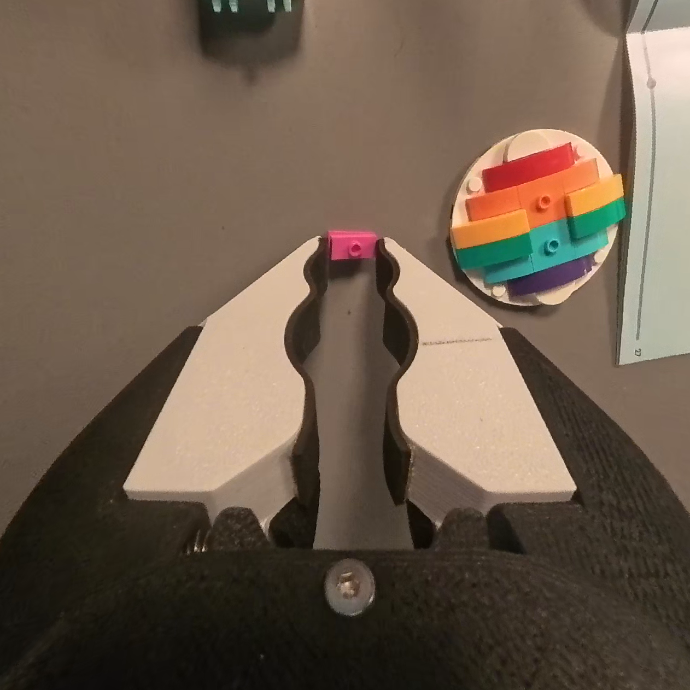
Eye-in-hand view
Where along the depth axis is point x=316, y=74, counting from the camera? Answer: About 133 mm from the camera.
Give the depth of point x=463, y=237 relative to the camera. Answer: Estimated at 150 mm.
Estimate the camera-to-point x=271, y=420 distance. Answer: 78 mm.
